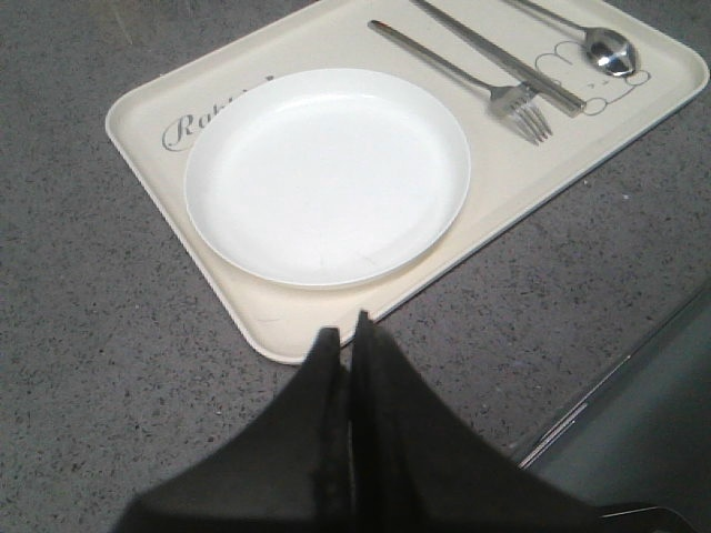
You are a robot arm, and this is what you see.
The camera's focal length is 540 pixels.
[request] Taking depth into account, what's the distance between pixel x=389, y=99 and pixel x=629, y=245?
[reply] They're about 0.188m apart.
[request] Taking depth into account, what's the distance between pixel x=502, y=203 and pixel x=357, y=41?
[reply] They're about 0.199m apart.
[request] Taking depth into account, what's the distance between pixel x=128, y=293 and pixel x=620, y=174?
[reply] They're about 0.319m apart.
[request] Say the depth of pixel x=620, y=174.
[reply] 0.356m or so.
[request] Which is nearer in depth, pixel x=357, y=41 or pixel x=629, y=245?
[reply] Pixel x=629, y=245 is closer to the camera.
